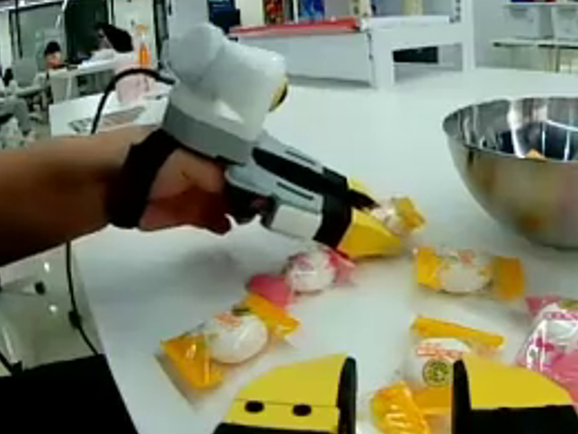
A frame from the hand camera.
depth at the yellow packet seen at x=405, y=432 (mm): 175
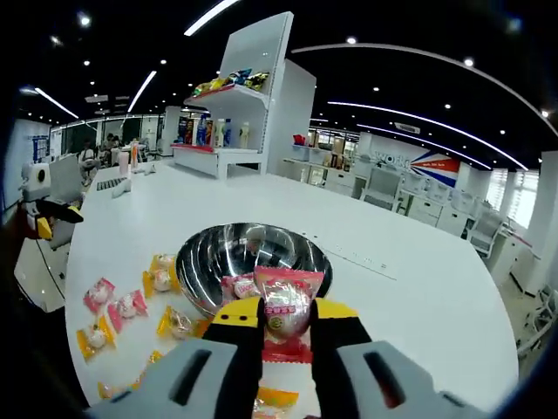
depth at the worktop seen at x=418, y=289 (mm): 308
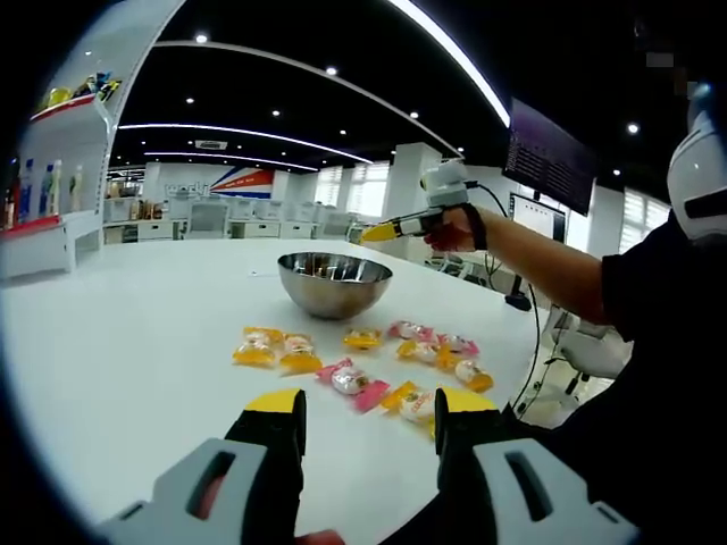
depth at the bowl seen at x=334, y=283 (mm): 321
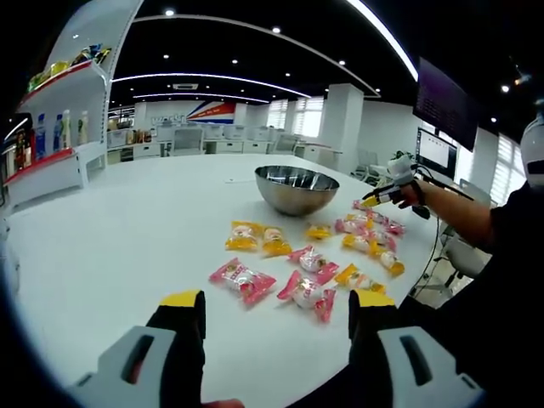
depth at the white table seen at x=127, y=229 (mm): 261
